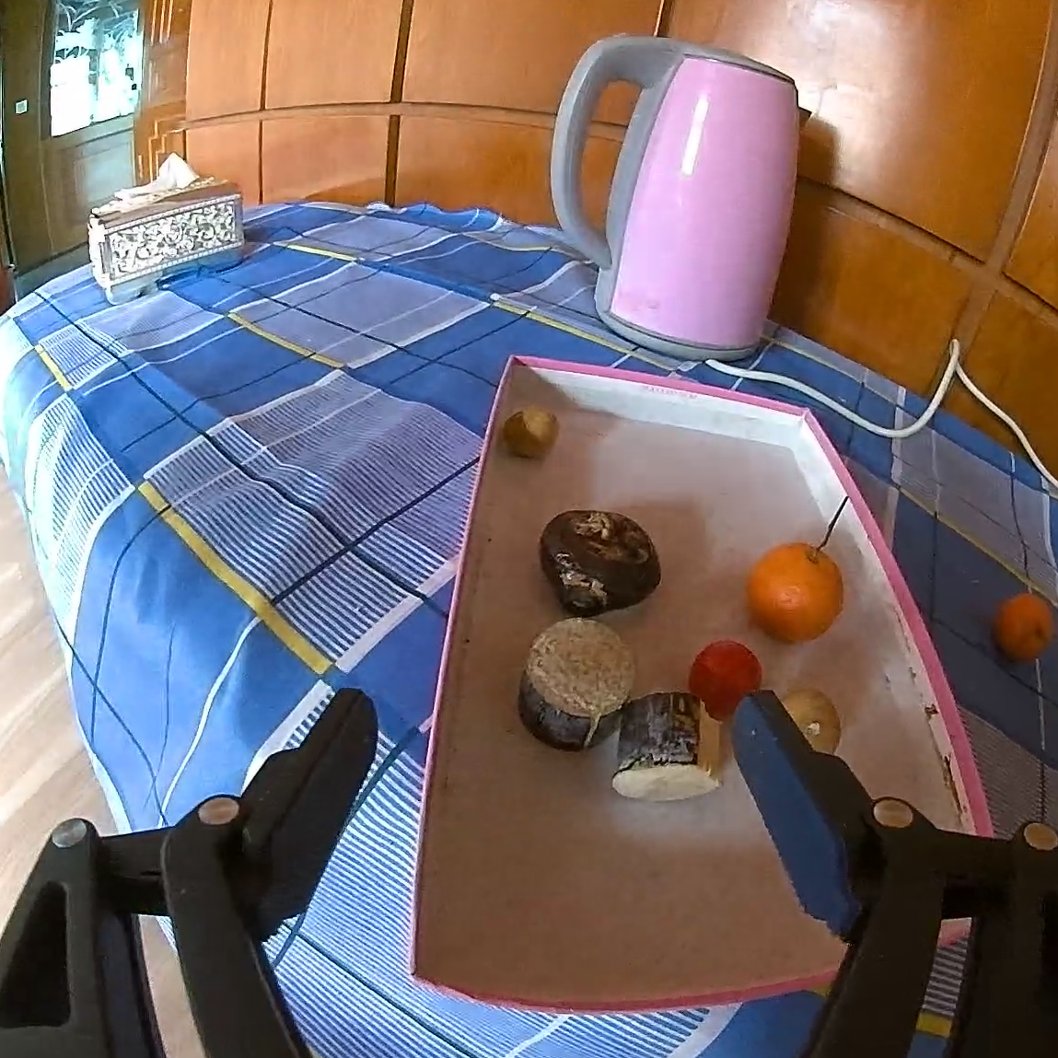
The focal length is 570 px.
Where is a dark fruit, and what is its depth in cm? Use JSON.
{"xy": [601, 562], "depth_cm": 21.1}
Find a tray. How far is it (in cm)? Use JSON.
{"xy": [565, 895], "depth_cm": 14.3}
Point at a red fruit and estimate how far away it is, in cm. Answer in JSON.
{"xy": [724, 670], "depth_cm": 18.3}
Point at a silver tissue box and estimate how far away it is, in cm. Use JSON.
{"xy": [141, 242], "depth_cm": 39.6}
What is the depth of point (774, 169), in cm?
32.2
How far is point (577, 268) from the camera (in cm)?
53.1
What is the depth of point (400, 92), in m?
0.591
